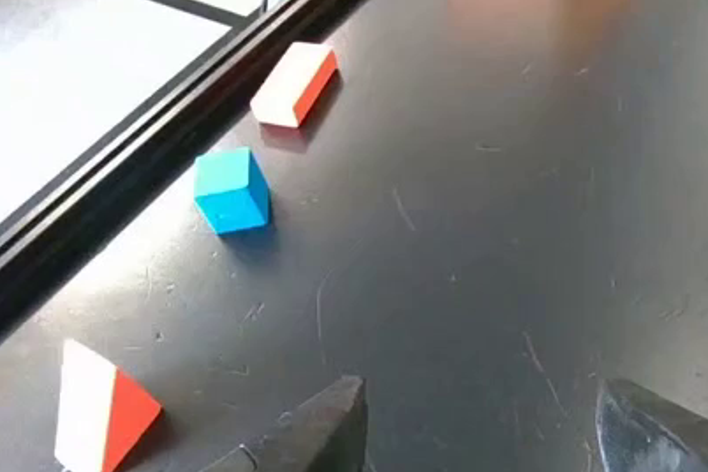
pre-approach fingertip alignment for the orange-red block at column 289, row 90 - left: 100 millimetres and up: 61 millimetres
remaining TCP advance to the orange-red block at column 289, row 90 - 269 millimetres
